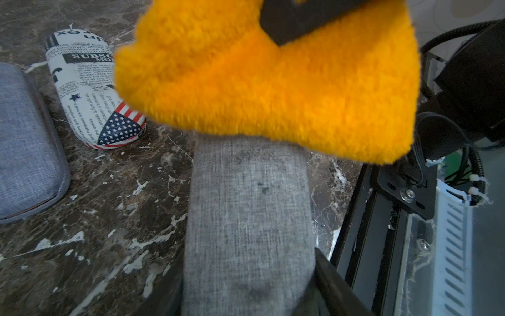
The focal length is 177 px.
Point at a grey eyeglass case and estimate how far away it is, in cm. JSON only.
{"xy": [248, 219], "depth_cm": 7.6}
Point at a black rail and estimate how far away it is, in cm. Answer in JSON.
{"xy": [363, 245], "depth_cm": 18.1}
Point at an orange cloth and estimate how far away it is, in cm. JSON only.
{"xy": [273, 82], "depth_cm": 7.1}
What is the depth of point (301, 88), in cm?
7.2
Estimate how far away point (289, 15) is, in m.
0.07
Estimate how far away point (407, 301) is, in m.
0.16
